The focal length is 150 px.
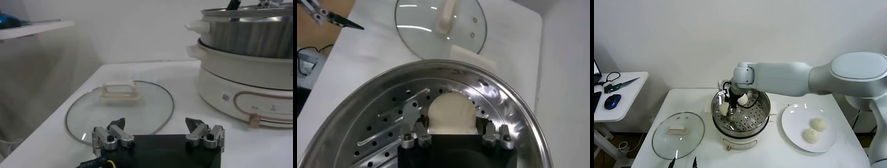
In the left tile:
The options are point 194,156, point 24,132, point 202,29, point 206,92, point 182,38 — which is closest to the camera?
point 194,156

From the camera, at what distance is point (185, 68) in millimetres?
629

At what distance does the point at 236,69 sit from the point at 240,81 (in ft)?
0.086

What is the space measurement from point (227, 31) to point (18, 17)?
0.867m

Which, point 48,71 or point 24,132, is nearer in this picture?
point 48,71

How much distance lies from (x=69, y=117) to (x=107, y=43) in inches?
16.92

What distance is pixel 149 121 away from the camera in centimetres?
35.0

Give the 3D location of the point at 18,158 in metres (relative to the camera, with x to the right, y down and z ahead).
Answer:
(-0.247, 0.138, 0.283)

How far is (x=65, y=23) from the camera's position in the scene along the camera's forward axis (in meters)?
0.550

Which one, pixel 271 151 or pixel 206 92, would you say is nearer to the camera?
pixel 271 151

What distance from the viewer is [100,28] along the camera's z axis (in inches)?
26.68

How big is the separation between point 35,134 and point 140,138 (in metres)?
0.301

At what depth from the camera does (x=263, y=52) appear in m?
0.245

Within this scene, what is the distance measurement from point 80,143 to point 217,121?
0.299m

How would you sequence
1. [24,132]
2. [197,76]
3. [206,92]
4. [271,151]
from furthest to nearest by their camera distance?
[24,132] → [197,76] → [206,92] → [271,151]

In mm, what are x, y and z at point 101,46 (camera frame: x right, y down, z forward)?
(-222, -187, 715)

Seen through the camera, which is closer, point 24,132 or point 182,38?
point 182,38

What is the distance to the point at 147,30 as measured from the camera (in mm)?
668

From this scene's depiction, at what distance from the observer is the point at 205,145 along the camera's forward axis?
0.154m

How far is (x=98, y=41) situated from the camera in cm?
70.5

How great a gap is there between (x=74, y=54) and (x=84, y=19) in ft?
0.608

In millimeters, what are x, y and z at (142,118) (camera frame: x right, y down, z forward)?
(-12, 79, 363)

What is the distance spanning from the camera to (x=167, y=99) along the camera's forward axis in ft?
1.396
